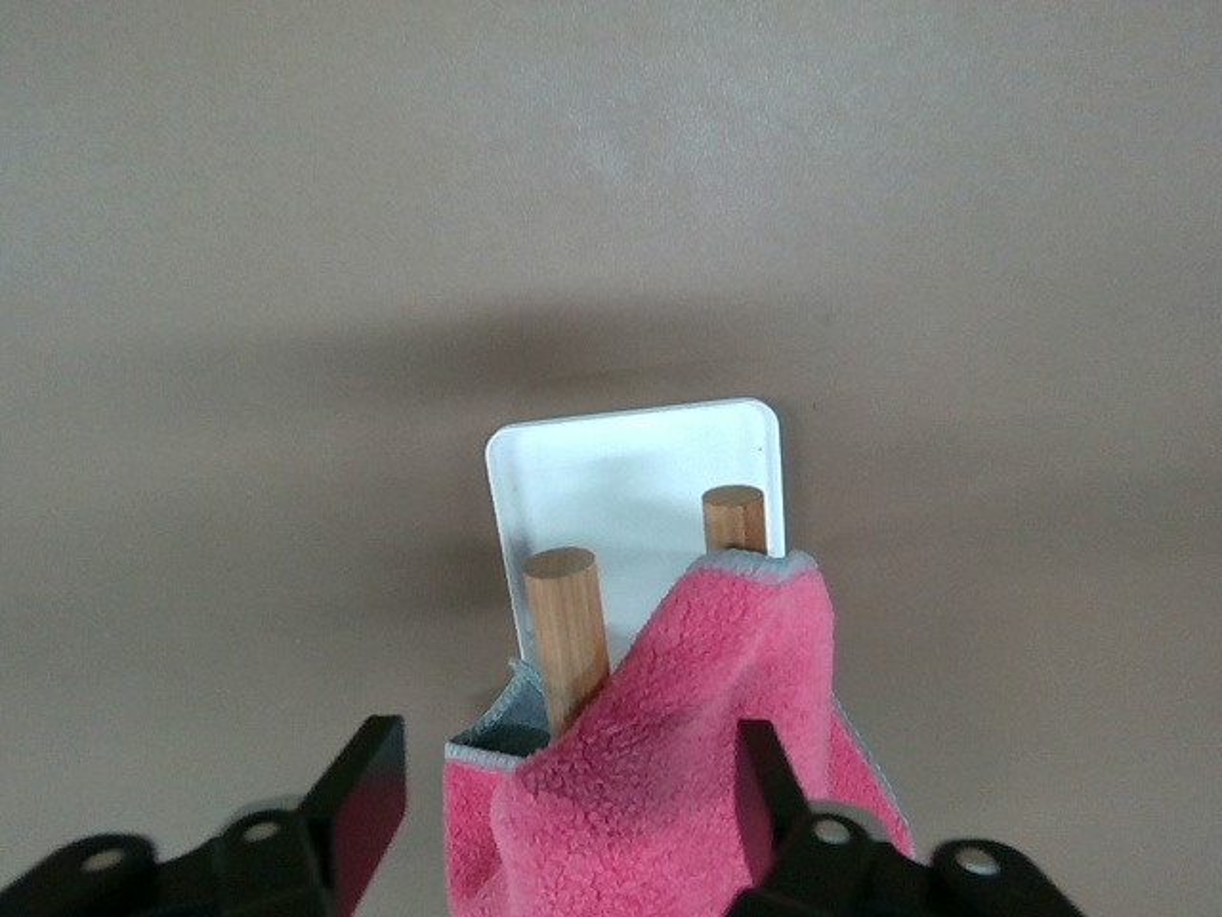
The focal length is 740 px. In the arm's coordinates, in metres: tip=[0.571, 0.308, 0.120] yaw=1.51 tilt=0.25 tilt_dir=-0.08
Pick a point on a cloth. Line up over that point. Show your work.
Cloth: pixel (671, 791)
Where the gripper would land: (570, 746)
Offset right in the image: about 0.021 m
Offset up in the image: about -0.002 m
Image right, in the arm's axes = (cos(yaw), sin(yaw)) = (cos(1.51), sin(1.51)) = (0.061, 0.998)
Image up, in the arm's axes = (-sin(yaw), cos(yaw)) = (-0.998, 0.061)
Move = offset right * image right + offset up * image up = 0.021 * (0.061, 0.998) + (-0.002) * (-0.998, 0.061) = (0.003, 0.021) m
Target = tip + move = (0.571, 0.308) + (0.003, 0.021) = (0.574, 0.329) m
Length of the move = sqrt(0.003^2 + 0.021^2) = 0.021 m
Lined up before the move (within 0.02 m)? 0.021 >= 0.02, so no
